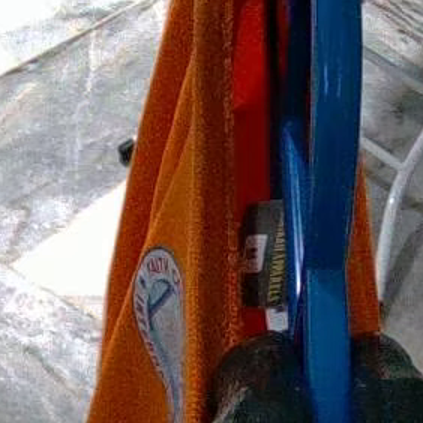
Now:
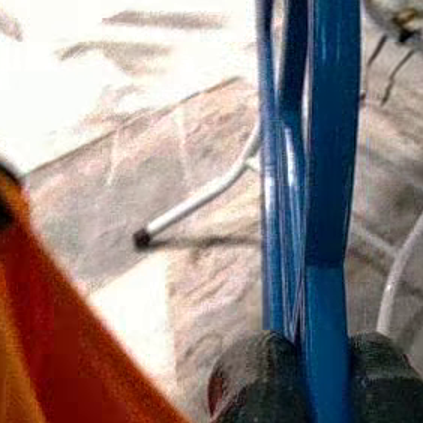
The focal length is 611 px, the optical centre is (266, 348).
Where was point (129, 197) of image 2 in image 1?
[111, 104]
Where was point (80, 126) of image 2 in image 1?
[53, 22]
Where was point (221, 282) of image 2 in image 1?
hidden
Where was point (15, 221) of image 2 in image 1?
moved
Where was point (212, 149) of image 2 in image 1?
hidden
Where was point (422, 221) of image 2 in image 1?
out of view
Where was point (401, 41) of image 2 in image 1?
out of view
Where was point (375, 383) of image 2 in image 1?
on the gripper
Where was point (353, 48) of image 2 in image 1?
on the gripper
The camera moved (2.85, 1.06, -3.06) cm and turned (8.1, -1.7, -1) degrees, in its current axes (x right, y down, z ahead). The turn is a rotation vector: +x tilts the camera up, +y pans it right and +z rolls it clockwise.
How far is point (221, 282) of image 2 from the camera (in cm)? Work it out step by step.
In image 1: hidden, so can't triangulate
Depth ≈ 109.2 cm
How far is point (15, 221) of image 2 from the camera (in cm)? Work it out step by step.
In image 1: it moved, so can't triangulate
Depth ≈ 25.9 cm
